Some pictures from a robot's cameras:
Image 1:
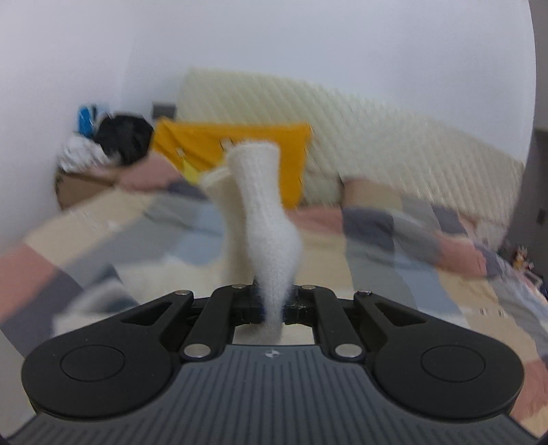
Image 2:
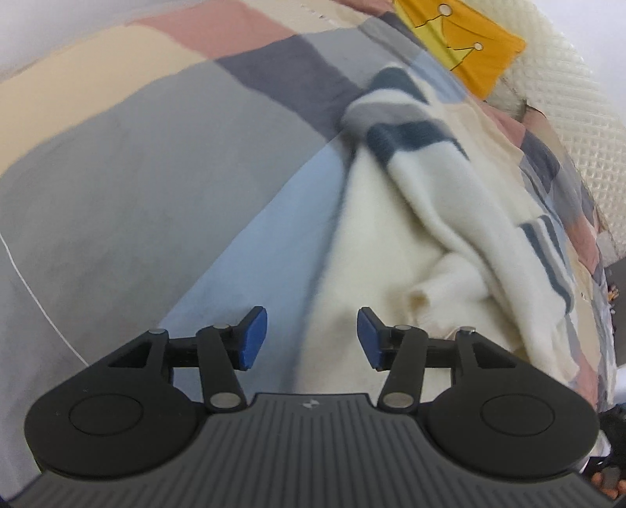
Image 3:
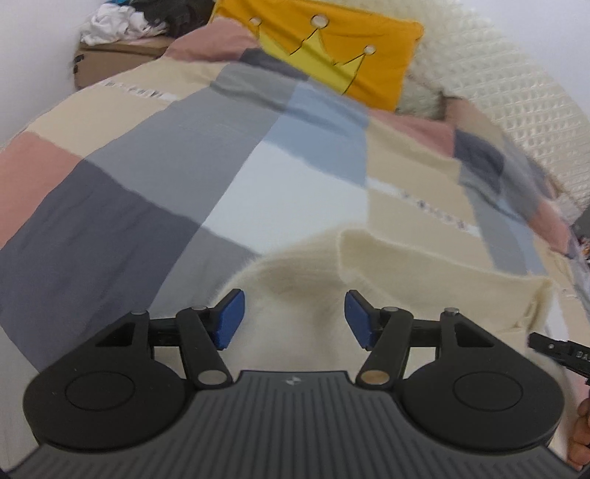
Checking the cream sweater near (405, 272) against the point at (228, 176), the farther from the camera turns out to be the point at (228, 176).
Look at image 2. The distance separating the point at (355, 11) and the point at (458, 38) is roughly 39.5 centimeters.
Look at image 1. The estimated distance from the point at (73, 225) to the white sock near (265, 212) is 66.4 centimeters.
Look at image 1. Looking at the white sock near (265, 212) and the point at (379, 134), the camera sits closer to the white sock near (265, 212).
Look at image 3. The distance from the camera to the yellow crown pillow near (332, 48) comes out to 65.8 centimeters.
